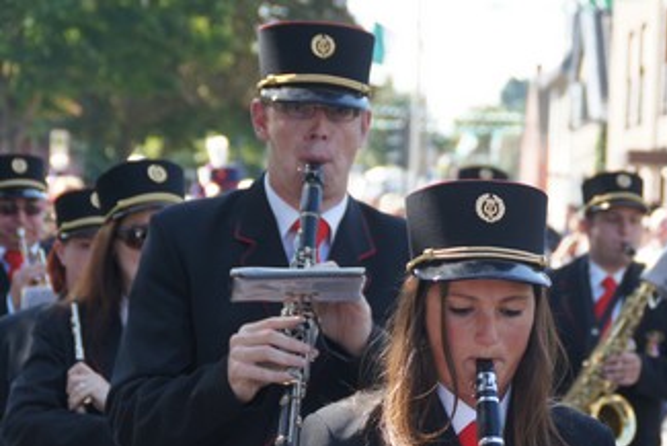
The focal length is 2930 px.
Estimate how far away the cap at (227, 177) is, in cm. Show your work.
Opposite edges: (209, 177), (241, 177)
True span ≈ 19.7 cm
Apparent span = 241 − 209 = 32 px
Distance from the camera = focal length × true span / apparent span = 2930 × 19.7 / 32 = 1803.8 cm
